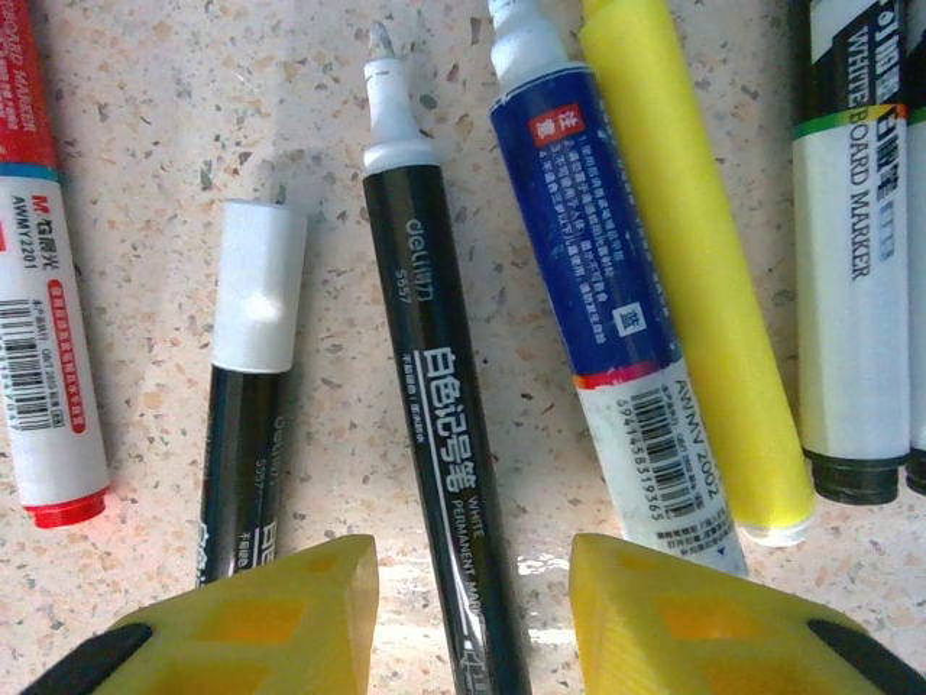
Q1. If you edit the photo so the red-and-white marker at <44, 290> and the white cap at <258, 288> trade places, would the white cap at <258, 288> then be on the left or right of the red-and-white marker at <44, 290>? Return JSON.
A1. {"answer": "left"}

Q2. Suppose something hits the red-and-white marker at <44, 290> on the side opposite the uncapped black marker at <434, 436>. Does the red-and-white marker at <44, 290> move left or right in the image? Return JSON.
A2. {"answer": "right"}

Q3. Would the white cap at <258, 288> be cut away before the middle if you cropped the photo bit by bit from its left side? Return JSON.
A3. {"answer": "yes"}

